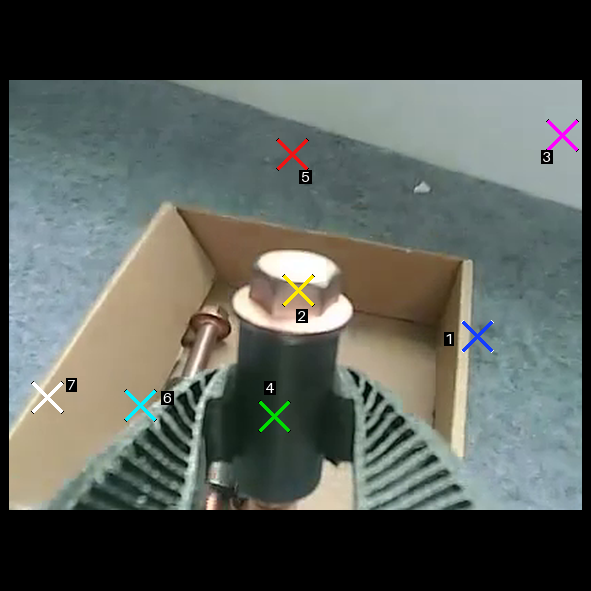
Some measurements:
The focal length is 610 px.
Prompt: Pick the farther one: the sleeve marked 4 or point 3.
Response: Point 3.

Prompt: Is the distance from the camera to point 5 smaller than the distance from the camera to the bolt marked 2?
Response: Nope.

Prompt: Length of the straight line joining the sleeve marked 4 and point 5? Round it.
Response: About 34 centimetres.

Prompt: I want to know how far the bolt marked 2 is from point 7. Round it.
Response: About 16 centimetres.

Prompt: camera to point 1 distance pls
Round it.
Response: About 31 centimetres.

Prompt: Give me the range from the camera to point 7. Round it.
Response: About 23 centimetres.

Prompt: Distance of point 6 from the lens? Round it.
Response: About 27 centimetres.

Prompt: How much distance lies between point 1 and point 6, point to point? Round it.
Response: About 17 centimetres.

